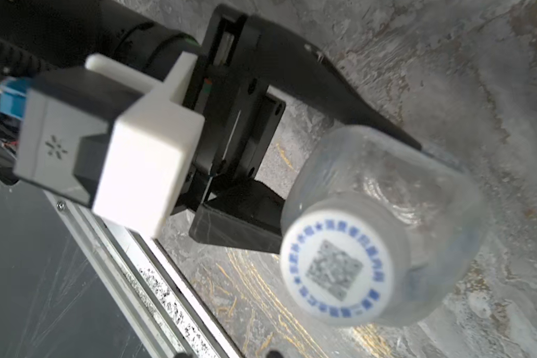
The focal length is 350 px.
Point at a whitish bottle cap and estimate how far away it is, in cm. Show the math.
Pixel: (344, 259)
Opposite edges: (300, 306), (388, 213)
Apparent span = √((388 − 300)² + (306 − 213)²) = 128 px
True span ≈ 3.3 cm
Depth = focal length × true span / apparent span = 350 × 3.3 / 128 = 9.0 cm
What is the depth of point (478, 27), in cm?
23.8
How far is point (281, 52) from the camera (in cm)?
14.9
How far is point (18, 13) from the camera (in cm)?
15.0
